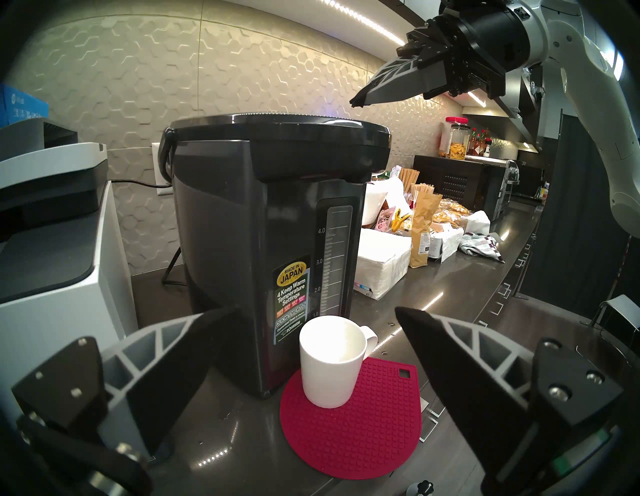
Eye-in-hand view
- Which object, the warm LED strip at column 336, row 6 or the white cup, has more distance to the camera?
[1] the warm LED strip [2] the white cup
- [1]
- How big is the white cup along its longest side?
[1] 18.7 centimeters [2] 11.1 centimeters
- [2]
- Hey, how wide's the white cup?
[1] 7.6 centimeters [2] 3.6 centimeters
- [1]
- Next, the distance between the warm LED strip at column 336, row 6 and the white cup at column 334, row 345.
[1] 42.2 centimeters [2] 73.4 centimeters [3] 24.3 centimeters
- [2]
